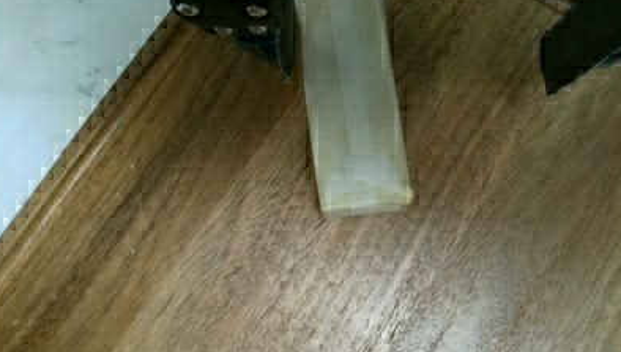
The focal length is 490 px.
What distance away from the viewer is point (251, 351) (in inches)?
7.51

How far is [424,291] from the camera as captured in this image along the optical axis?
7.49 inches

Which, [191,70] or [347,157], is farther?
[191,70]

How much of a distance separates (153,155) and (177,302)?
2.39 inches

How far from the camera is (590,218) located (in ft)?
0.626

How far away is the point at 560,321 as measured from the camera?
0.186 metres

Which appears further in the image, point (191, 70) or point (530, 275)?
point (191, 70)

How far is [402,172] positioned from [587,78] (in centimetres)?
9.2

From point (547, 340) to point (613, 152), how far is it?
0.260ft

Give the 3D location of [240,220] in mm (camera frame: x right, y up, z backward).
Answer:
(-29, -18, -198)

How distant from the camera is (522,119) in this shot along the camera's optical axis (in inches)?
7.81

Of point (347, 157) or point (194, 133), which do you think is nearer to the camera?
point (347, 157)

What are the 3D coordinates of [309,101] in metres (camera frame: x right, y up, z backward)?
(0.000, 0.029, -0.187)

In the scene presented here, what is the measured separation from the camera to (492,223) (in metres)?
0.193

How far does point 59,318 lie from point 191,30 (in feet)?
0.426

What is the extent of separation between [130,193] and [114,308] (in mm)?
46

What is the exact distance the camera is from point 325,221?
0.645 feet

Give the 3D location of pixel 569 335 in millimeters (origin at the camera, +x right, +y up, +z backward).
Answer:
(99, -61, -185)

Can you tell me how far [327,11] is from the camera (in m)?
0.190

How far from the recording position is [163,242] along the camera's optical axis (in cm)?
19.9
